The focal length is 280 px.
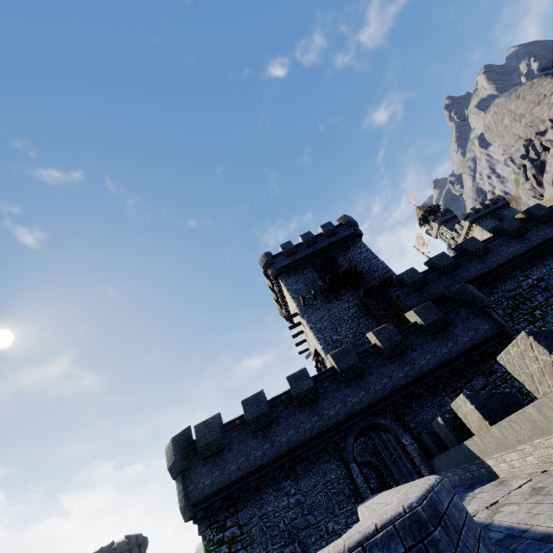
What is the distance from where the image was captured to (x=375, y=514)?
2.32 m

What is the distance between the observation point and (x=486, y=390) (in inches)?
586

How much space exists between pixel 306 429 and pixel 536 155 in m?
107

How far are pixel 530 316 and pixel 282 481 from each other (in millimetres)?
19816

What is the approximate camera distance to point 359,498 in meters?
13.3

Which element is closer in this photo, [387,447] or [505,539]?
[505,539]

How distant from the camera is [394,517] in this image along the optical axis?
66.7 inches

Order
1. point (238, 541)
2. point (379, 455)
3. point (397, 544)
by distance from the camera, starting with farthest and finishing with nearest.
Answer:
point (379, 455) → point (238, 541) → point (397, 544)

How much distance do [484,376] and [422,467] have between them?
6.09 m

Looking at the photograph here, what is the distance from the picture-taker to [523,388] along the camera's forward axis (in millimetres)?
14570

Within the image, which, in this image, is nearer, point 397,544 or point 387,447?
point 397,544

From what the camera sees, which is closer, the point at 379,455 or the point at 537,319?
the point at 537,319

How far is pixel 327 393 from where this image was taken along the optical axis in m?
16.1

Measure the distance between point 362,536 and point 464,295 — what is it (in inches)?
779

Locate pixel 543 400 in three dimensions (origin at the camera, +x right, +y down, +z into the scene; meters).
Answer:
(4.96, 2.31, 5.14)

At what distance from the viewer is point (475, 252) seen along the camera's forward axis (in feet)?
73.7

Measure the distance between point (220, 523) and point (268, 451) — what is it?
3.89 m

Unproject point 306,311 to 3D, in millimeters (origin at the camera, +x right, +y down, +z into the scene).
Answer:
(2769, 3251, 25688)

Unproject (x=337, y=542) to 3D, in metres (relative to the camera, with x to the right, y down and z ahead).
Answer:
(0.42, 1.85, 1.92)

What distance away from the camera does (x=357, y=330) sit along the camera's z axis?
23438 millimetres

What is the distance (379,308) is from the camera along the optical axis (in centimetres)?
2422

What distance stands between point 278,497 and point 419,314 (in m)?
12.9

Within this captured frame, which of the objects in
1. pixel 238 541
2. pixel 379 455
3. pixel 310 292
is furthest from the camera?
pixel 379 455
